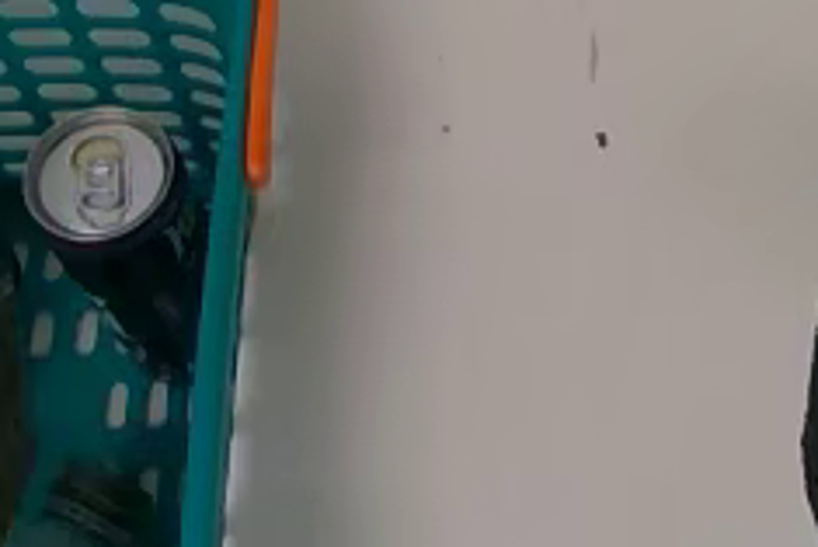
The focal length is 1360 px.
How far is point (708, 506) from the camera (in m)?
0.44
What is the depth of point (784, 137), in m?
0.50
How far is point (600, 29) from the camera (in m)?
0.53
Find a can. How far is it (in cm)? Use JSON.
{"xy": [109, 186], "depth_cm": 48.4}
